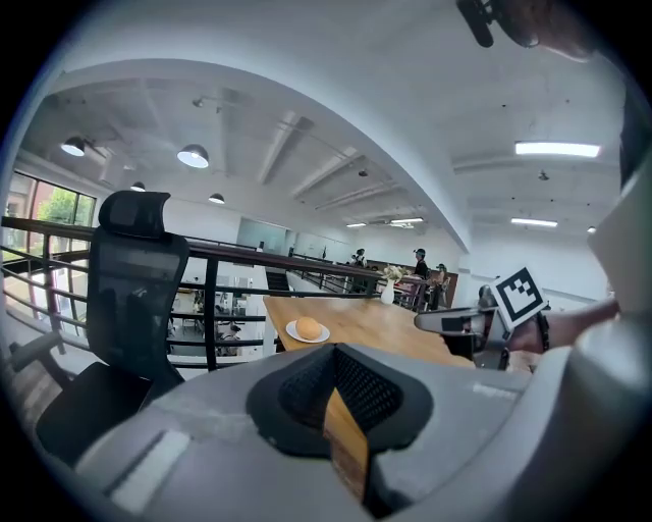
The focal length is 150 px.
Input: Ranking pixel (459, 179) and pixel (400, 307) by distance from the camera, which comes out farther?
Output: pixel (459, 179)
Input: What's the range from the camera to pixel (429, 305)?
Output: 13.9 ft
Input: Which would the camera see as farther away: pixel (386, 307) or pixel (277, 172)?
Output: pixel (277, 172)
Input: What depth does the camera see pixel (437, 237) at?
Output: 15.1 ft
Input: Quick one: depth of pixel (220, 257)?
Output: 2.4 ft
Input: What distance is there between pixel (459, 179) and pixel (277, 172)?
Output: 17.2 ft
